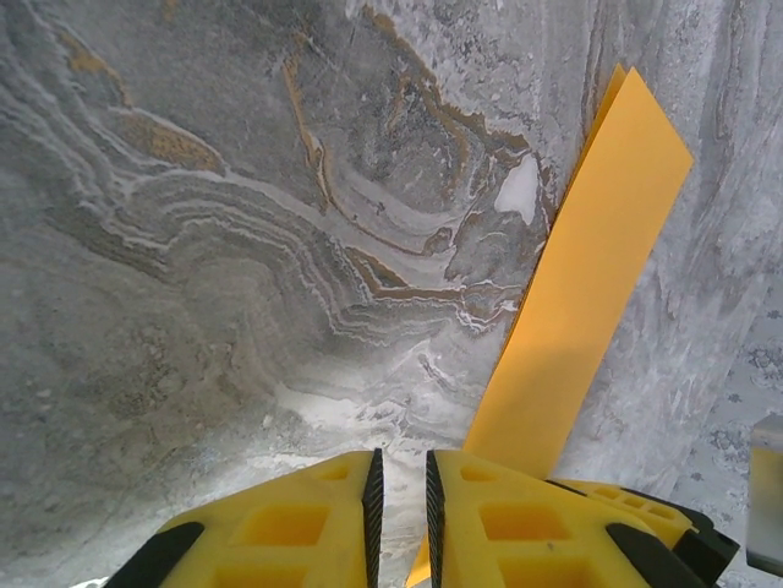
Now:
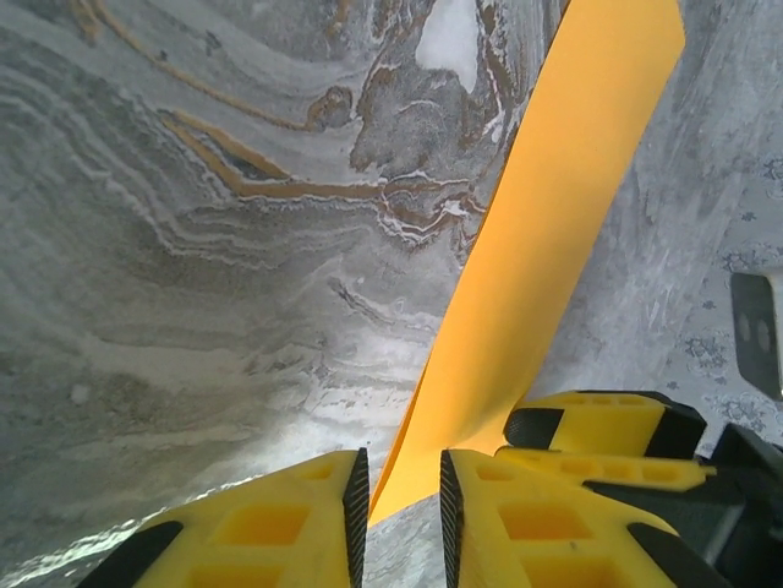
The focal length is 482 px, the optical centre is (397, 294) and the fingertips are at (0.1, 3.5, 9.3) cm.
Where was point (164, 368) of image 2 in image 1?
[313, 409]
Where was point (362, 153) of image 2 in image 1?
[453, 269]
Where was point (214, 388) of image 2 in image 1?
[336, 428]
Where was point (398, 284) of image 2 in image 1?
[463, 361]
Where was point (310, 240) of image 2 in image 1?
[412, 327]
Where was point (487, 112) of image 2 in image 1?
[539, 236]
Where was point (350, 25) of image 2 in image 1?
[457, 189]
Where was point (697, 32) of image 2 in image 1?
[713, 165]
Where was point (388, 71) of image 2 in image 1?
[476, 215]
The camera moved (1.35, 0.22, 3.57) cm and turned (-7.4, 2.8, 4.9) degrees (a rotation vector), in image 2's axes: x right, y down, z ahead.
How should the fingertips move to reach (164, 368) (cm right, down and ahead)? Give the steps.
Same point in image 1: (313, 409)
Lens distortion: small
Corrected for the turn = (313, 409) rotated by (7.4, -2.8, -4.9) degrees = (298, 353)
Parallax in x = 298 - 164 = 134 px
Pixels from centre = 298 - 397 = -99 px
Depth = (focal length · move right - pixels from centre · move ahead) / parallax = (482 · 1.35 - (-99) · 3.57) / 134 = (650.7 - (-353.43)) / 134 = 1004.13 / 134 = 7.5 cm
Right of the camera = (x - centre x) · depth / focal length = (164 - 397) · 7.5 / 482 = -3.6 cm
Down from the camera = (y - centre y) · depth / focal length = (368 - 294) · 7.5 / 482 = 1.2 cm
From the fingertips = (right, down, depth) - fingertips = (-3.6, 1.2, 7.5) - (0.1, 3.5, 9.3) = (-3.7, -2.3, -1.8) cm
If I closed now, would that point be between the fingertips? no
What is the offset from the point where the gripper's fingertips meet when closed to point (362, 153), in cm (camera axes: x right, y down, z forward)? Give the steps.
Same point in image 1: (453, 269)
Lens distortion: small
Corrected for the turn = (453, 269) rotated by (7.4, -2.8, -4.9) degrees = (425, 202)
Parallax in x = 425 - 362 = 63 px
Pixels from centre = 425 - 397 = 28 px
Depth = (focal length · move right - pixels from centre · move ahead) / parallax = (482 · 1.35 - 28 · 3.57) / 63 = (650.7 - 99.96) / 63 = 550.74 / 63 = 8.7 cm
Right of the camera = (x - centre x) · depth / focal length = (362 - 397) · 8.7 / 482 = -0.6 cm
Down from the camera = (y - centre y) · depth / focal length = (153 - 294) · 8.7 / 482 = -2.5 cm
From the fingertips = (right, down, depth) - fingertips = (-0.6, -2.5, 8.7) - (0.1, 3.5, 9.3) = (-0.7, -6.0, -0.6) cm
If I closed now, would that point be between the fingertips? no
